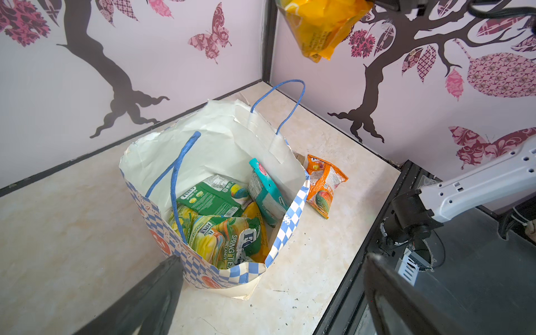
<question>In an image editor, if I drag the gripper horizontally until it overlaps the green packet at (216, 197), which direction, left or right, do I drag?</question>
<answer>Left.</answer>
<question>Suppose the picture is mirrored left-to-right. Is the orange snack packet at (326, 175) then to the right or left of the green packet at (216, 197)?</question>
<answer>Left.</answer>
